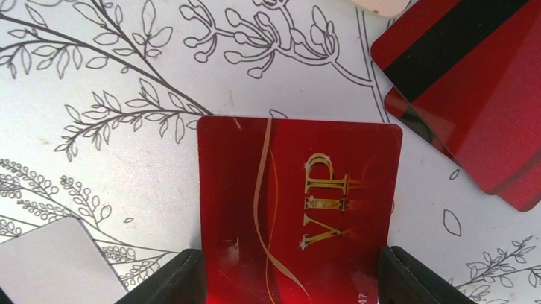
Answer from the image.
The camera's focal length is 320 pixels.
The red credit card at 492,67 lies roughly seven centimetres from the fingertips.
